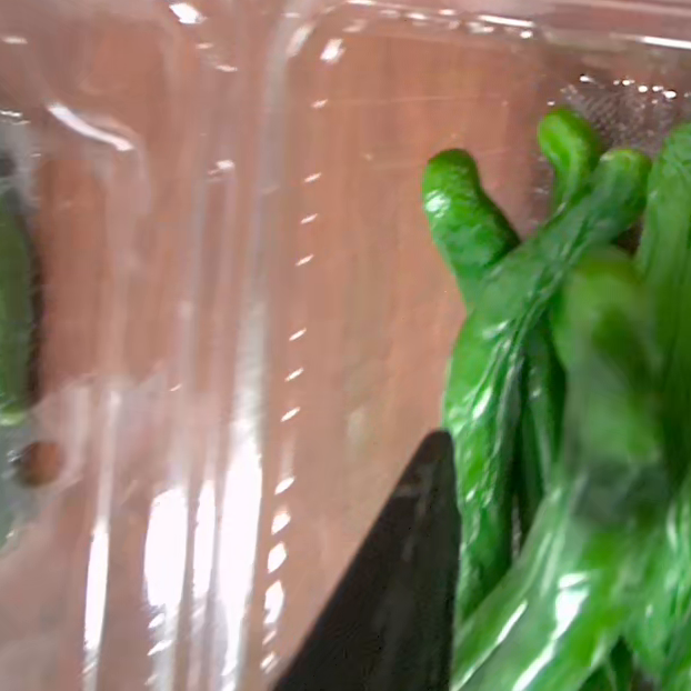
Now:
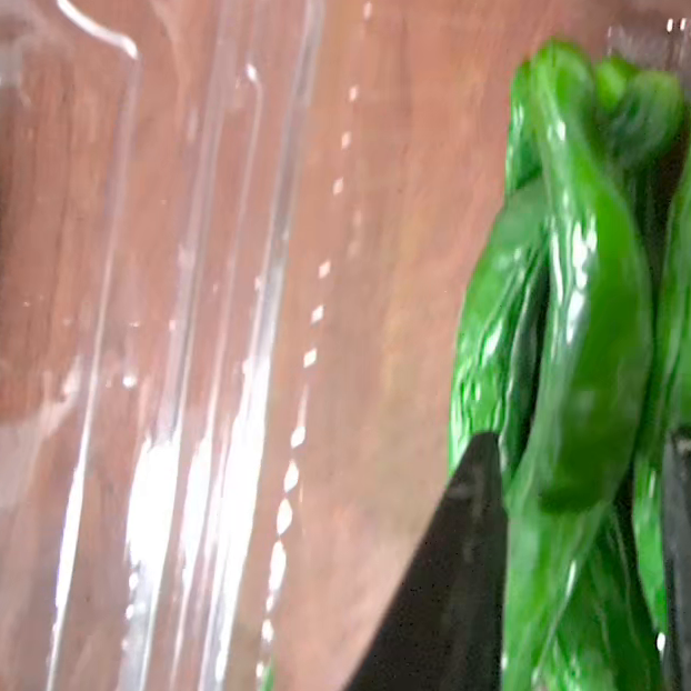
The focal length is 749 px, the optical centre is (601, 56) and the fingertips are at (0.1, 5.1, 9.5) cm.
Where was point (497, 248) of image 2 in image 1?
[479, 321]
